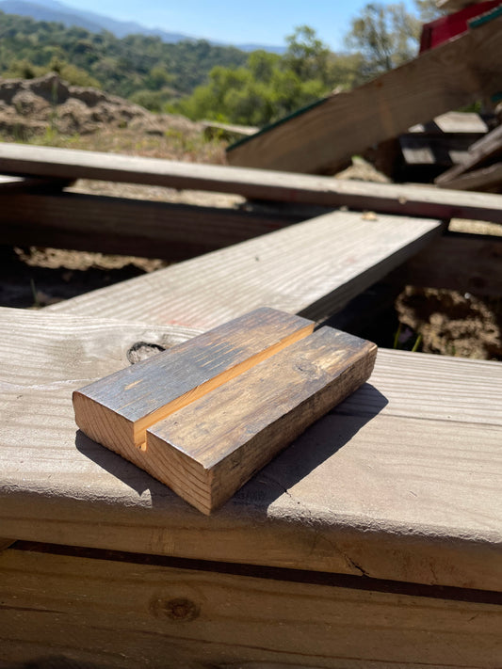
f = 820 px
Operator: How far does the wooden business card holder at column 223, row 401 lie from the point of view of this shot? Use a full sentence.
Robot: In camera coordinates, the wooden business card holder at column 223, row 401 has a depth of 30.9 cm.
